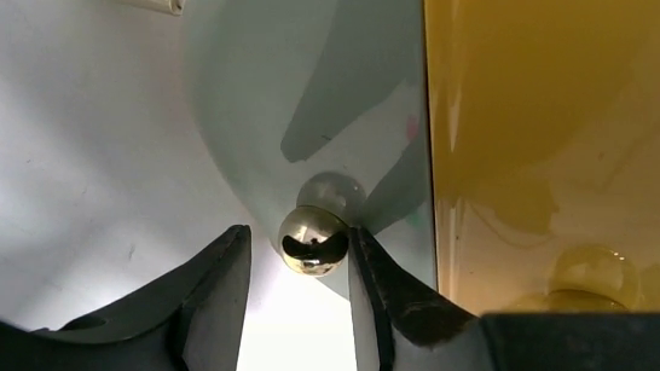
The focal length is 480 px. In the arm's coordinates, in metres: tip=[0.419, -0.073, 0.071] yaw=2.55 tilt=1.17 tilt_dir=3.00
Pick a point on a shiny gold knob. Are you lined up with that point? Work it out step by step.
Shiny gold knob: at (311, 239)
Spot straight below the gripper: (297, 236)
Error right in the picture ~ -0.008 m, ignoring height (the point only appears right of the landing spot because of the viewpoint)
Error up in the picture ~ 0.006 m
Picture right, in the arm's axes = (cos(yaw), sin(yaw)) = (cos(2.55), sin(2.55)) = (-0.830, 0.558)
Picture up, in the arm's axes = (-sin(yaw), cos(yaw)) = (-0.558, -0.830)
Move = error right * picture right + error up * picture up = -0.008 * (-0.830, 0.558) + 0.006 * (-0.558, -0.830) = (0.003, -0.009) m
Goal = tip + move = (0.419, -0.073) + (0.003, -0.009) = (0.422, -0.082) m
Distance to move = sqrt(0.003**2 + (-0.009)**2) = 0.009 m
Lined up (within 0.02 m)? 0.009 < 0.02, so yes
